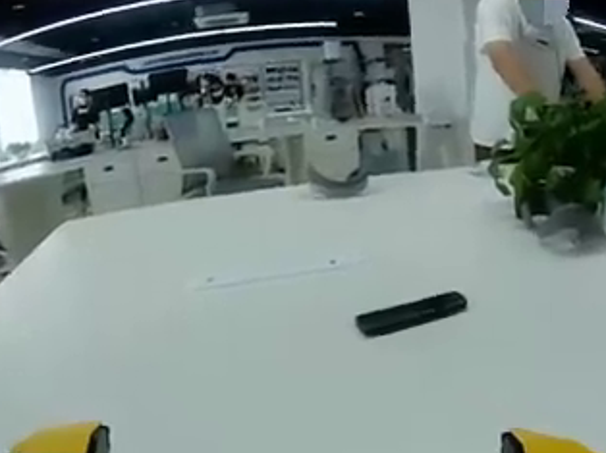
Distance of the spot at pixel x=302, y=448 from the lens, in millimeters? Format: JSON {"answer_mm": 313}
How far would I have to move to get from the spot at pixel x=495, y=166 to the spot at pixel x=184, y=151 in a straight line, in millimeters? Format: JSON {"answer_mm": 1802}
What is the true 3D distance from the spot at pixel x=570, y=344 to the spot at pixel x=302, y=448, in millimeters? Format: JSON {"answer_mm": 326}
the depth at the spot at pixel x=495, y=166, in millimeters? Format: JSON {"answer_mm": 808}
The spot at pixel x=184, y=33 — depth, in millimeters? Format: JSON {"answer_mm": 4699}
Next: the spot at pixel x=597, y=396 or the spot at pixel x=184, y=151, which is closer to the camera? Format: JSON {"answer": "spot at pixel x=597, y=396"}
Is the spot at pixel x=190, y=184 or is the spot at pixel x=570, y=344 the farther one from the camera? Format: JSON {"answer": "spot at pixel x=190, y=184"}
